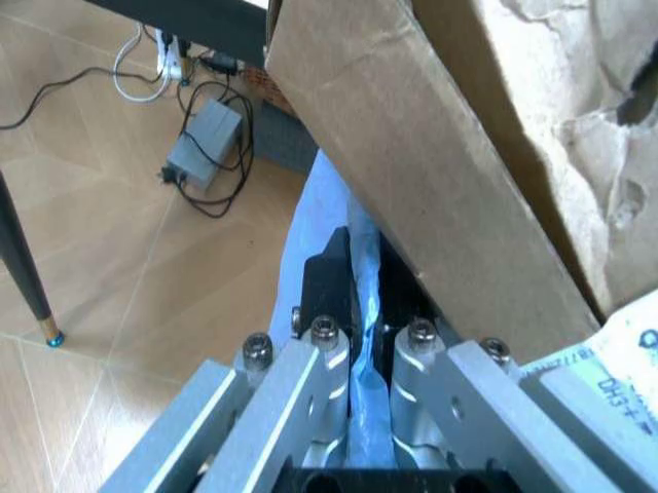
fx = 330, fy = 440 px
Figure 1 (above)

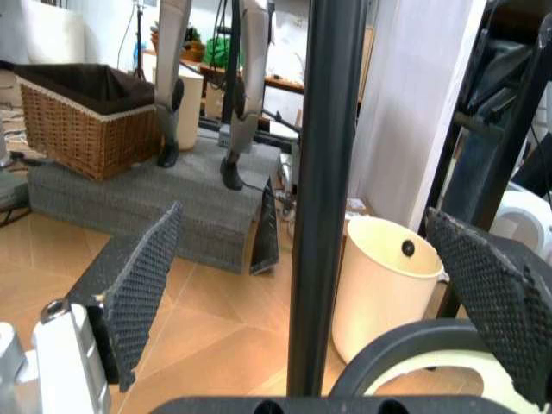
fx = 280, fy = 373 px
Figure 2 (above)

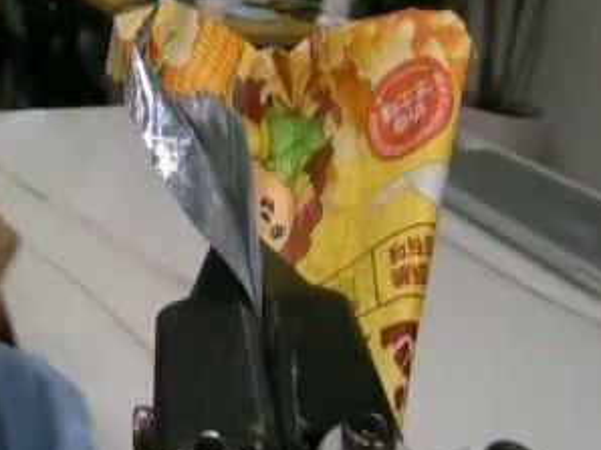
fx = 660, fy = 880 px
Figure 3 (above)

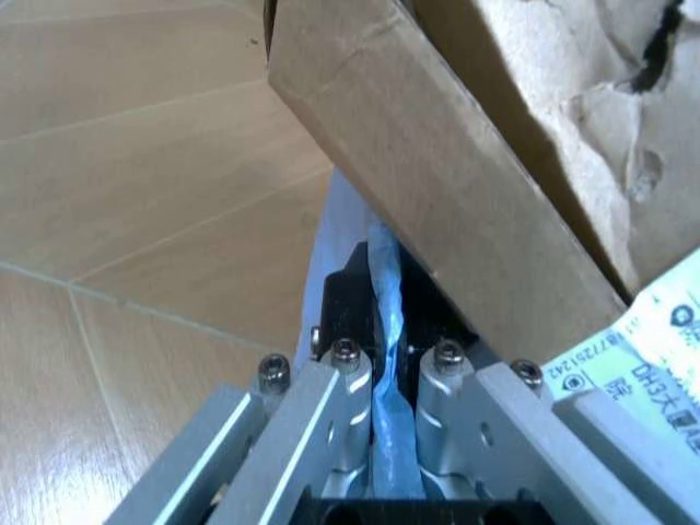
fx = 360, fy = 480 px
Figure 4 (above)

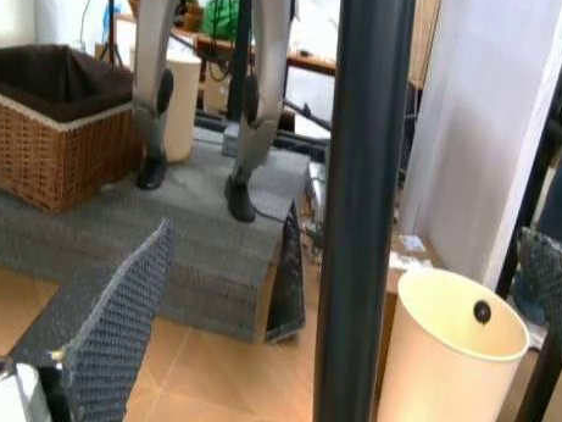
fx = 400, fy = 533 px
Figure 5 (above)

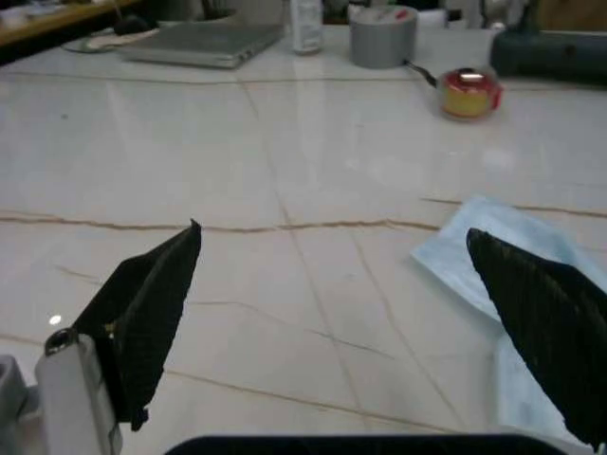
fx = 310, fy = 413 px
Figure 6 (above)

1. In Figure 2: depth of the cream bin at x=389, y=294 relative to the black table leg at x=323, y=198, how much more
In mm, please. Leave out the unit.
341
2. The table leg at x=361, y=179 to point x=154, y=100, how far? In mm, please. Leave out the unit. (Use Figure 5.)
871
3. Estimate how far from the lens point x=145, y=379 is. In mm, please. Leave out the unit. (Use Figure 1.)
795
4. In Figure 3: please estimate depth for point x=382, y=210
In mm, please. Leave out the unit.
131
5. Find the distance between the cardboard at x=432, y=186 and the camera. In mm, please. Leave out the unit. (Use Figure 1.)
100
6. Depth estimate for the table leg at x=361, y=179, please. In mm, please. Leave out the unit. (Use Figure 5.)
247
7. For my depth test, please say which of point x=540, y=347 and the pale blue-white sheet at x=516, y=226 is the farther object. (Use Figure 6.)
pale blue-white sheet at x=516, y=226
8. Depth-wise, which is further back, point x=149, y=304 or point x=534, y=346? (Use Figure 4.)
point x=149, y=304
